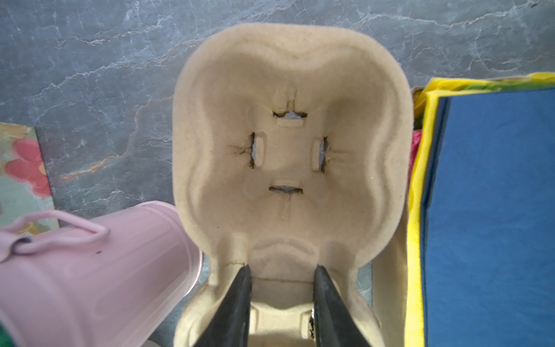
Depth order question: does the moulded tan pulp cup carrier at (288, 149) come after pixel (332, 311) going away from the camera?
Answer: yes
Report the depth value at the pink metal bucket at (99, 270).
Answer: about 10.1 cm
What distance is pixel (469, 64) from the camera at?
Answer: about 15.2 cm
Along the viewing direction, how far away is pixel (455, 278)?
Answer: about 10.8 cm
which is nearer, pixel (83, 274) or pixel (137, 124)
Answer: pixel (83, 274)
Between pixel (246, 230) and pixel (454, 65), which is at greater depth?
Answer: pixel (454, 65)
